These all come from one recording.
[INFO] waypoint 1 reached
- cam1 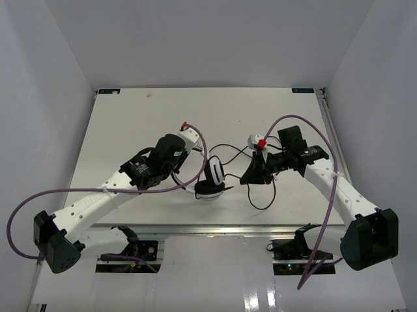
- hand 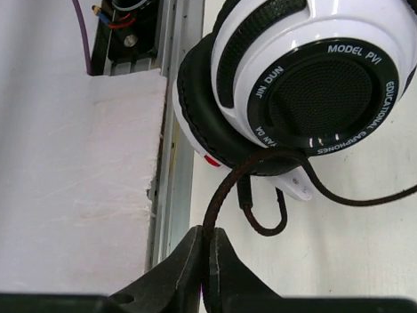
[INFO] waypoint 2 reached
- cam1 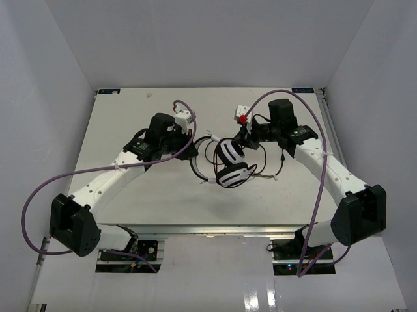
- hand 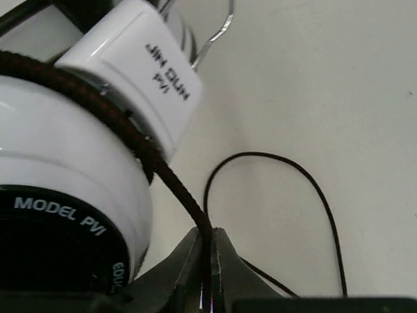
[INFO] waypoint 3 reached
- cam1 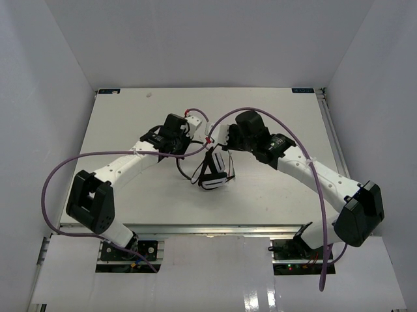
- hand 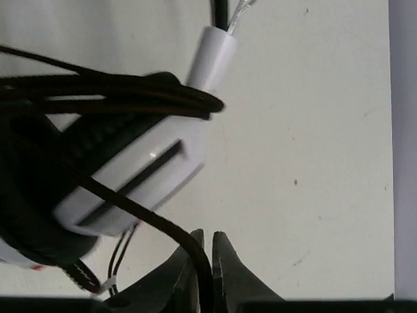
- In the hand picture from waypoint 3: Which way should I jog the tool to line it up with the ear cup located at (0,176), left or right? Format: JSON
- {"value": "left"}
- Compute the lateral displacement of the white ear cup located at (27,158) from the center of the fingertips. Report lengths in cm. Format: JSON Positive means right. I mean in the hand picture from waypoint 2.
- {"right_cm": -3.7}
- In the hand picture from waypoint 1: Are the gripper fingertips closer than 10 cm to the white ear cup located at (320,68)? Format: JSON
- {"value": true}
